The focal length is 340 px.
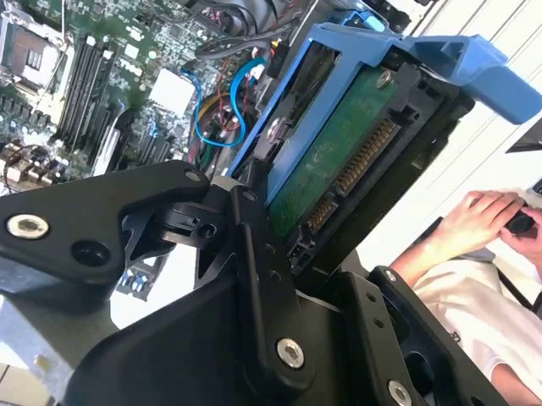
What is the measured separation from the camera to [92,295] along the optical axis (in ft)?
0.208

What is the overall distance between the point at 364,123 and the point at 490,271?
991 millimetres

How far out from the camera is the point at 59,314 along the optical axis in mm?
63

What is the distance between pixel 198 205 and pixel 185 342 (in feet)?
0.159

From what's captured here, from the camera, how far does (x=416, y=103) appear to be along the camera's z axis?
0.086 m

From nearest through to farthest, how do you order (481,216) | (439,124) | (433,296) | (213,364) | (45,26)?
(213,364) → (439,124) → (45,26) → (481,216) → (433,296)

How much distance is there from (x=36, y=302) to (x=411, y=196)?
20.54 inches

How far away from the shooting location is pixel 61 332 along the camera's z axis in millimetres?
61

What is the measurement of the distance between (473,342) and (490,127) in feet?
1.709

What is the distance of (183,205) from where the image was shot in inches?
4.00

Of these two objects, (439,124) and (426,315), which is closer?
(439,124)

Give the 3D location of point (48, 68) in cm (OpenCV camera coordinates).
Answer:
(-26.7, -16.1, 40.0)

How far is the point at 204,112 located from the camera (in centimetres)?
36.7

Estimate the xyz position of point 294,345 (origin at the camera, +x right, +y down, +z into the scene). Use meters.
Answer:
(0.005, 0.029, 0.067)

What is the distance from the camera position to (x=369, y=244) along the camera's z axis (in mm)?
560

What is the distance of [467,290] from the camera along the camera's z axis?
0.811 metres

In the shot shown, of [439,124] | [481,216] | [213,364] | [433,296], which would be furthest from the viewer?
[433,296]

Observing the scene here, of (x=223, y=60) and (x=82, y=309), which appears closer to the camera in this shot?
(x=82, y=309)

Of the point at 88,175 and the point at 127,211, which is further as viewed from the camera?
the point at 88,175

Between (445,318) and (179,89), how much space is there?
76.1 centimetres

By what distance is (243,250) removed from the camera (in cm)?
8.6

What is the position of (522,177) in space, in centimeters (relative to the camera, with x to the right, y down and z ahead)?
(44.9, -4.3, 58.8)

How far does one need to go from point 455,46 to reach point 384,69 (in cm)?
2.1
